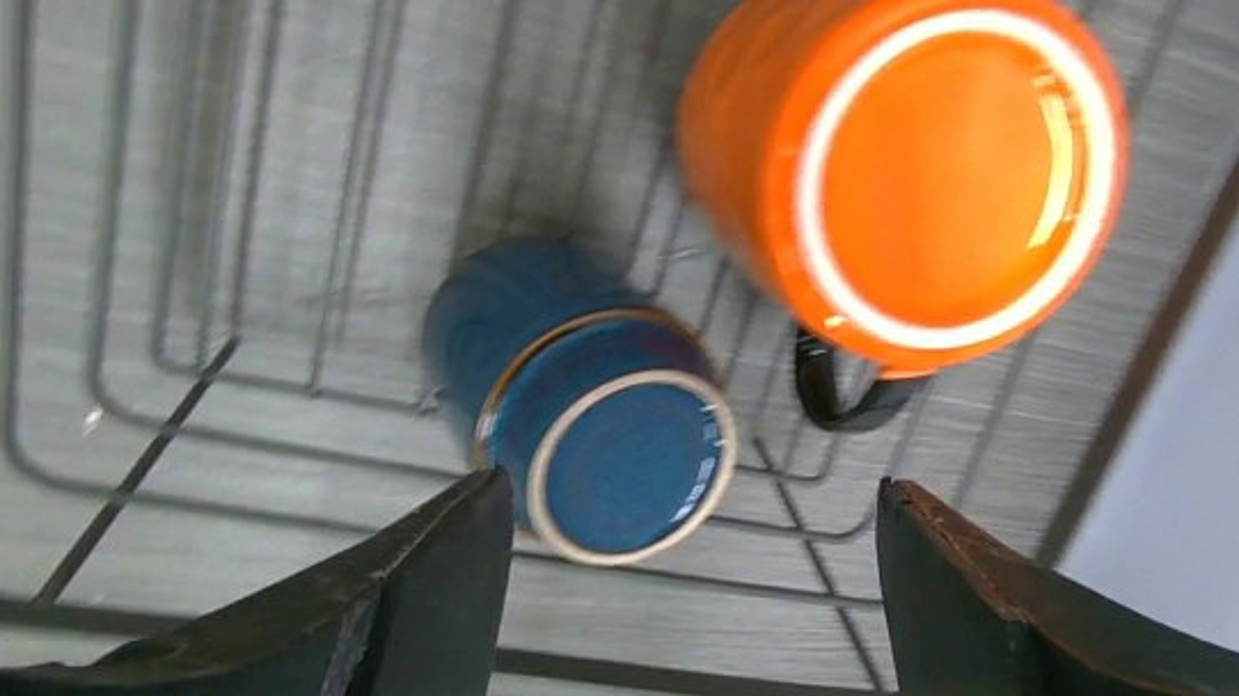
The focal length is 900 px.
Prompt: In image coordinates where x increases rightward, what sign, positive or negative, does the horizontal displacement from the orange mug at (x=905, y=133) to the dark-blue cup at (x=575, y=385) have?
Response: Negative

Prompt: If someone who confuses left with right were asked to point at the object on the right here, which would they point at, the dark-blue cup at (x=575, y=385) or the orange mug at (x=905, y=133)?
Response: The dark-blue cup

